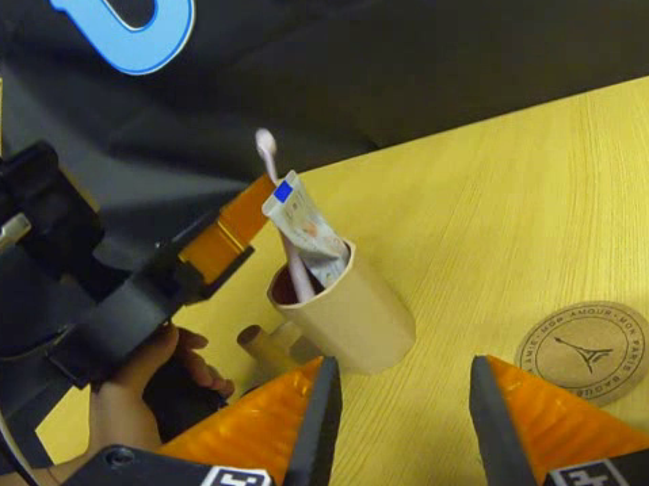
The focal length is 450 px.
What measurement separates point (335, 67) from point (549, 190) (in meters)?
0.348

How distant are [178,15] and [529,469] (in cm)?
69.2

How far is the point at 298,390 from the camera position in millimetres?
138

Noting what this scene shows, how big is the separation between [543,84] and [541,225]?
0.252 metres

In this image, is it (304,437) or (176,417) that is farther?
(176,417)

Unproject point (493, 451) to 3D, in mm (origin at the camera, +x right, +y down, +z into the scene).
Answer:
(43, 69, 103)

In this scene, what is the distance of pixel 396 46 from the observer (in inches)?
19.28

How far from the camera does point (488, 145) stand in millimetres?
509

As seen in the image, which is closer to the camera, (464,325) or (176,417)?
(176,417)

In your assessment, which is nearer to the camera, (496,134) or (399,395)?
(399,395)

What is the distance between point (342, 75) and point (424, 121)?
5.58 inches

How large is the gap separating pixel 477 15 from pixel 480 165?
0.207 m

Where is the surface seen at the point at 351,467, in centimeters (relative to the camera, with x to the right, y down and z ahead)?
(1.1, 17.8, 26.3)

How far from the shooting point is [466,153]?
1.728ft

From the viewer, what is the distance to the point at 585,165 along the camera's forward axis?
1.197 feet

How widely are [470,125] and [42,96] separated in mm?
949

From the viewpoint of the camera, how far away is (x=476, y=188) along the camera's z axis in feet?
1.494

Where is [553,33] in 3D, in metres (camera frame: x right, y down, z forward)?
(0.260, -0.269, 0.391)

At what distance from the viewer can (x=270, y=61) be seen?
574 mm

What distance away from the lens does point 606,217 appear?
11.89 inches

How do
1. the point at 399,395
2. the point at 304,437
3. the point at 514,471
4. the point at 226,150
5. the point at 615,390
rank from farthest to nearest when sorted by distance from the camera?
the point at 226,150 > the point at 399,395 > the point at 615,390 > the point at 304,437 > the point at 514,471

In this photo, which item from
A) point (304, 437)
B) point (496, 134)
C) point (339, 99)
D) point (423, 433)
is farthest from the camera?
point (339, 99)

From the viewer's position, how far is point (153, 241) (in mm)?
1039
